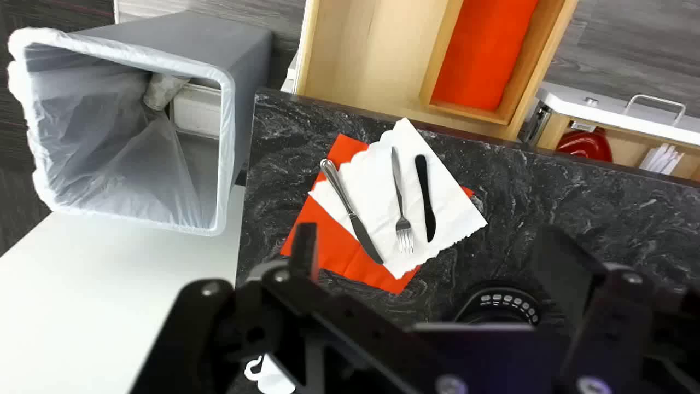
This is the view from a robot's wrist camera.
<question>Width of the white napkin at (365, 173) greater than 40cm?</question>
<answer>no</answer>
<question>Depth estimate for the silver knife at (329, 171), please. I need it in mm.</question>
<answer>It's 628mm away.</answer>
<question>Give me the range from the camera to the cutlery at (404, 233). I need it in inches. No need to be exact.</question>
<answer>Maybe 27in.</answer>
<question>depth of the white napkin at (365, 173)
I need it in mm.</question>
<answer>The camera is 633mm from the white napkin at (365, 173).</answer>
